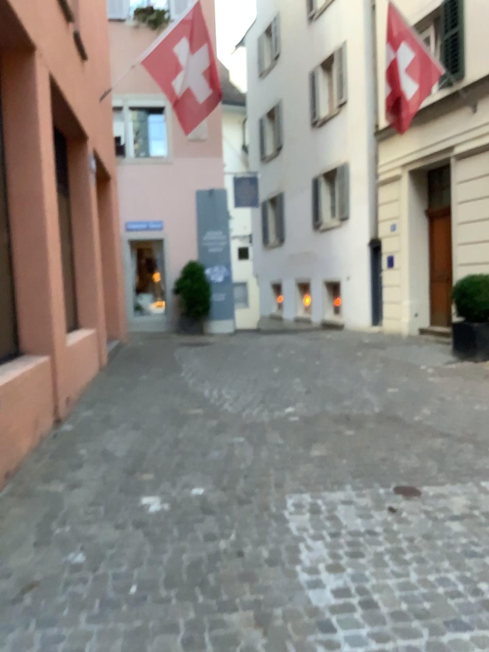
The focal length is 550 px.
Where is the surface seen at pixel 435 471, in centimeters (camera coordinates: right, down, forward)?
(136, 108, 386)

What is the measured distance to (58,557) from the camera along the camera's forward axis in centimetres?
253

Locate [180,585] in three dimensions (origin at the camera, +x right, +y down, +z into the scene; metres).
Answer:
(-0.27, 1.13, 2.31)

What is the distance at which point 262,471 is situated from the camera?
3725 millimetres

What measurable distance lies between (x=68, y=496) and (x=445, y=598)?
6.89ft

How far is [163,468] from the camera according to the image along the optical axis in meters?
3.70

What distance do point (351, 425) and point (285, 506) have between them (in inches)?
73.8

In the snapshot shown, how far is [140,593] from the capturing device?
7.36ft

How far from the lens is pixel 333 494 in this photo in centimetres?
339

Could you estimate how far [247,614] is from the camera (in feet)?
7.04

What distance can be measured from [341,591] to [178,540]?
2.75 feet

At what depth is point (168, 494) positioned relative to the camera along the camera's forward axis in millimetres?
3285

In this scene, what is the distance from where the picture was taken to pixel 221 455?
3.99 meters

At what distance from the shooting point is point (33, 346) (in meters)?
4.47

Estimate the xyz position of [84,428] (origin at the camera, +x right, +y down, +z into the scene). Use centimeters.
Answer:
(-134, 91, 458)
